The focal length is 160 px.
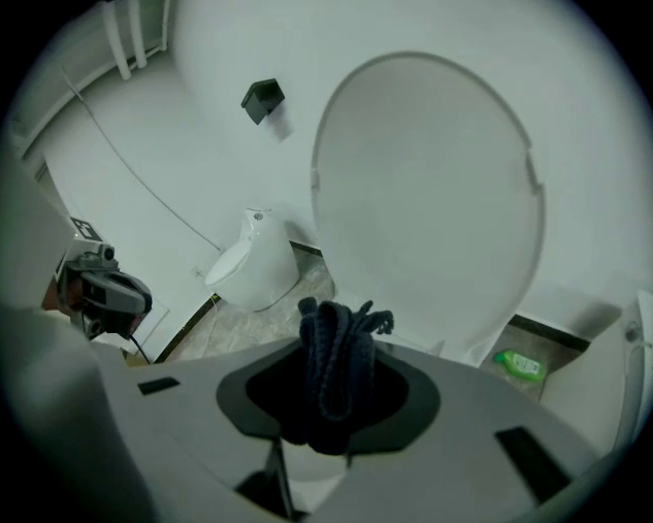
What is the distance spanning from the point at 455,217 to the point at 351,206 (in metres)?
0.148

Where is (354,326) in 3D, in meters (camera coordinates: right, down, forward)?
(0.016, 0.037, 0.083)

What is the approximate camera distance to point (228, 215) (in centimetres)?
139.1

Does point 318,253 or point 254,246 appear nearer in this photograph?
point 254,246

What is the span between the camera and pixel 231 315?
123.2 centimetres

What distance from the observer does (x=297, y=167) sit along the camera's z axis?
0.718 m

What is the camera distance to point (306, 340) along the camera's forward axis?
9.0cm

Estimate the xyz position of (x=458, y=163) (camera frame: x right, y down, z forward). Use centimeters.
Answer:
(12.6, -9.4, 10.7)

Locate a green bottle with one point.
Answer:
(520, 365)

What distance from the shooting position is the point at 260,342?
91.4 cm

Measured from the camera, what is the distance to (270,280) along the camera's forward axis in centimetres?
100.5

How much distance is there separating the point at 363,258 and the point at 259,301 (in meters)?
0.987

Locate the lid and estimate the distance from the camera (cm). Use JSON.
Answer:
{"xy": [429, 204], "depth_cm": 15.5}

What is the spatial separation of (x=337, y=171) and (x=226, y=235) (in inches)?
63.54

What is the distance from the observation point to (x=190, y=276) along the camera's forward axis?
4.242 ft

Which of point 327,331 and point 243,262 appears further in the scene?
point 243,262

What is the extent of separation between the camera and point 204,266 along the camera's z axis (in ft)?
4.506

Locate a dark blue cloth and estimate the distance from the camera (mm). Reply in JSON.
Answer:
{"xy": [335, 352], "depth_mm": 74}

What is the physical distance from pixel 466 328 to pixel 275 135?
985 millimetres

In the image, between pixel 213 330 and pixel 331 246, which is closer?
pixel 331 246
